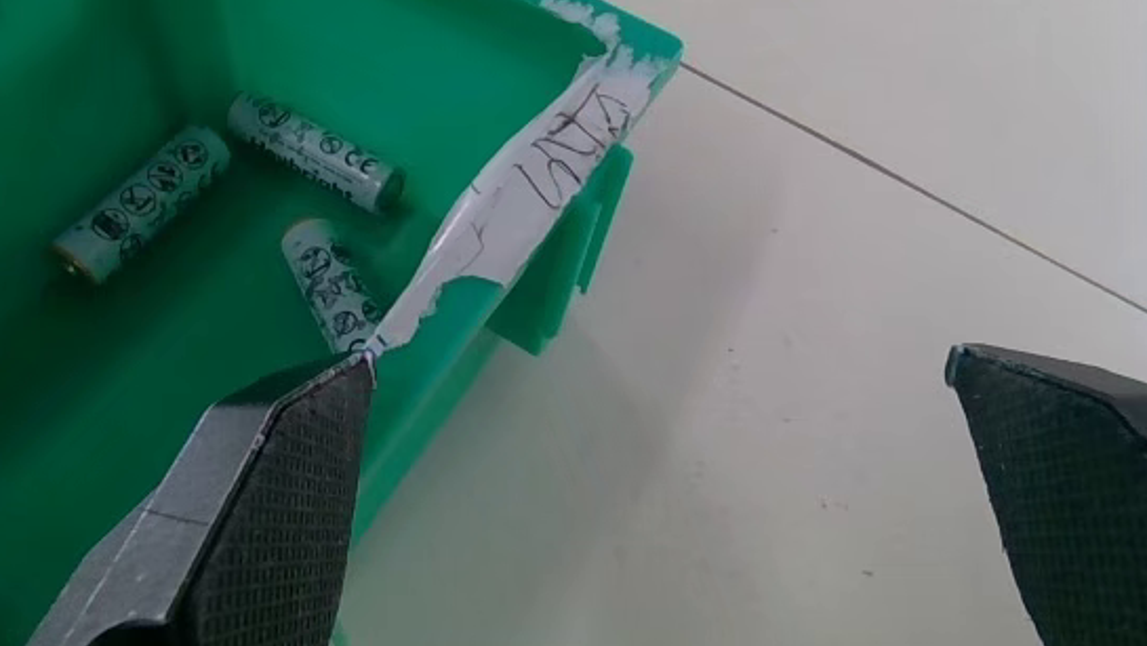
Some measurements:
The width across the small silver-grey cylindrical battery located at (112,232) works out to 0.6 inches.
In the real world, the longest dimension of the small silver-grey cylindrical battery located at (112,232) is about 2.1 inches.
